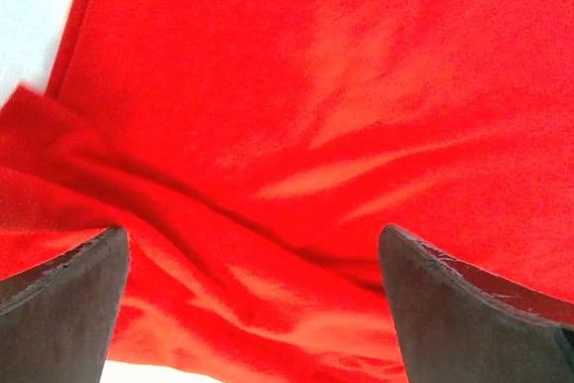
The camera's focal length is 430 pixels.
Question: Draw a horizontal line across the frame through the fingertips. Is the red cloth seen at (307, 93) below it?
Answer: no

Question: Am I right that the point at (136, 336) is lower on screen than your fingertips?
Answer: yes

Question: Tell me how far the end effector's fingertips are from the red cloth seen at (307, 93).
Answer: approx 6.8 centimetres

